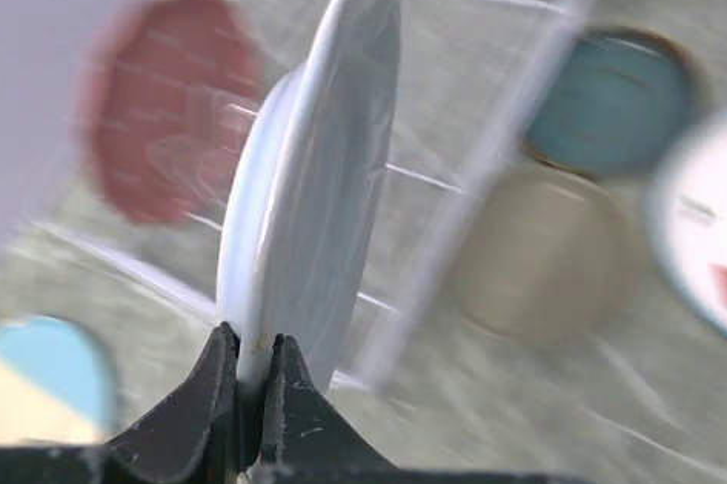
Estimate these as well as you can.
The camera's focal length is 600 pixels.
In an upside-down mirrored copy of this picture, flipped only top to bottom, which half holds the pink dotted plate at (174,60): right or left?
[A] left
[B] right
[A]
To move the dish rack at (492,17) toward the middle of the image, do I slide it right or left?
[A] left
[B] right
[A]
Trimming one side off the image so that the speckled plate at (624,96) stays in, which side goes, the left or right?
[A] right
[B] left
[B]
